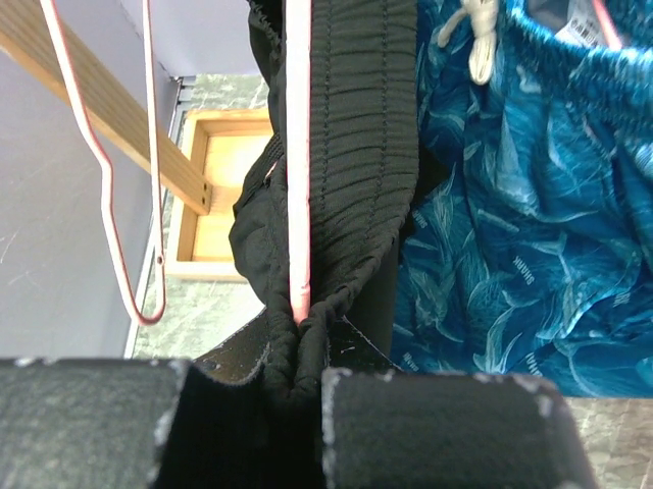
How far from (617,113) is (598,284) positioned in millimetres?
118

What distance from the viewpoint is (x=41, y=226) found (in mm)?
418

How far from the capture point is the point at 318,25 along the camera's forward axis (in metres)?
0.132

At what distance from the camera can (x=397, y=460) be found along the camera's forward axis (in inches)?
1.15

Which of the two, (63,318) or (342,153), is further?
(63,318)

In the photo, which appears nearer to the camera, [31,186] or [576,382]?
[576,382]

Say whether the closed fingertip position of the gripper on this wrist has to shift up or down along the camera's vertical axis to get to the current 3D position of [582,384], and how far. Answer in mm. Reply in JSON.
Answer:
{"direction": "down", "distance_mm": 59}

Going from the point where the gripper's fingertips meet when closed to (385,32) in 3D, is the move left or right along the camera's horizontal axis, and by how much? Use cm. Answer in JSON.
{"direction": "right", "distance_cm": 2.6}

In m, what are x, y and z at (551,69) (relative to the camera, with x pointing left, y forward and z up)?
(-0.095, 0.166, 0.074)

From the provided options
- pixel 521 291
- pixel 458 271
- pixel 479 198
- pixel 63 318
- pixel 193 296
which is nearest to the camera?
pixel 521 291

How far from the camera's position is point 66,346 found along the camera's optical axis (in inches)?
18.37

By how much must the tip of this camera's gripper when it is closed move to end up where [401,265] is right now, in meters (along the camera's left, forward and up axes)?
(-0.094, 0.313, -0.003)

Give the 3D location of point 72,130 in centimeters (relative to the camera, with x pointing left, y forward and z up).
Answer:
(28.6, 44.9, 13.2)

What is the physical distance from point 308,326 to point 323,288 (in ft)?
0.064

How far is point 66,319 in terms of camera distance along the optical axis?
463 millimetres

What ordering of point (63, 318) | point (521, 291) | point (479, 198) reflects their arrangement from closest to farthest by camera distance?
1. point (521, 291)
2. point (479, 198)
3. point (63, 318)

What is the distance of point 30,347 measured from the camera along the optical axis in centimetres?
41.6

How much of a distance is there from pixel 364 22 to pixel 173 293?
49.7 centimetres

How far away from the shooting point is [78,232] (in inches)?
18.53

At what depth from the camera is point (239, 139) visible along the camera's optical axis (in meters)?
0.600

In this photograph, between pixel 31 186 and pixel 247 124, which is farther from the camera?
pixel 247 124

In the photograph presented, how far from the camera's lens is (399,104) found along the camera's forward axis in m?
0.130

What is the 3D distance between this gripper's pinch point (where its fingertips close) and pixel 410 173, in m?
0.057

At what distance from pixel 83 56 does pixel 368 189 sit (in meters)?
0.305

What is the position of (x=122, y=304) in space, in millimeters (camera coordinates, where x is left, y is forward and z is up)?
(288, 565, -81)

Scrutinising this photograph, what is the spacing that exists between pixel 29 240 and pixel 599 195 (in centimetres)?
48.4

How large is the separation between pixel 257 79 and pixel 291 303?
604 millimetres
